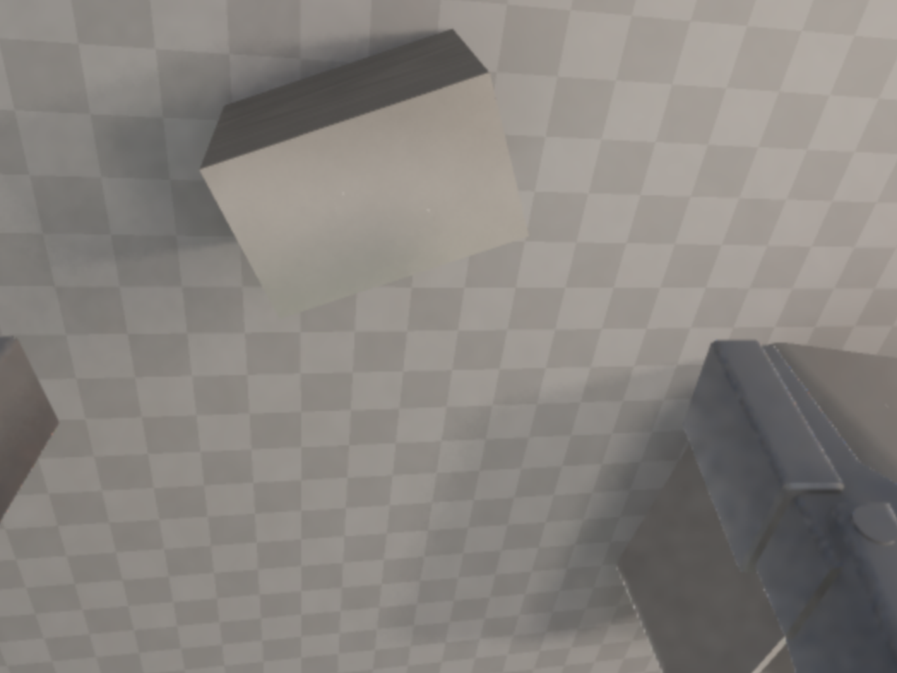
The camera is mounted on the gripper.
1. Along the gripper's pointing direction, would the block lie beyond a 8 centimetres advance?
no
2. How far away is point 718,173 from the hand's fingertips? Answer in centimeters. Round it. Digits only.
16
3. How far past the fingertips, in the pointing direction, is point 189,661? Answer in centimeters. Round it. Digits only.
7
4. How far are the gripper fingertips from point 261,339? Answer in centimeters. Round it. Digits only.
13
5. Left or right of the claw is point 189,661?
left
